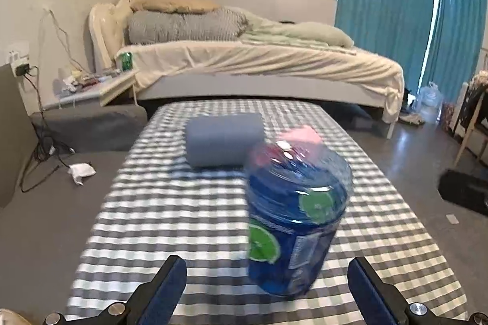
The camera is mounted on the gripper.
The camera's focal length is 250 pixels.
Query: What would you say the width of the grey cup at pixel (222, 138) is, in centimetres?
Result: 6.9 centimetres.
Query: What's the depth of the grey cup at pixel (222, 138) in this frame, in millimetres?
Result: 297 millimetres.
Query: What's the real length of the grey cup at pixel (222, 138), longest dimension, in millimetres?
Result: 99 millimetres.
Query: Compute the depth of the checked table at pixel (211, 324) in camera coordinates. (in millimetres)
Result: 167 millimetres.
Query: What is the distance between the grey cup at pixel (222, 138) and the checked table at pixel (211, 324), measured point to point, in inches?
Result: 8.4 inches.
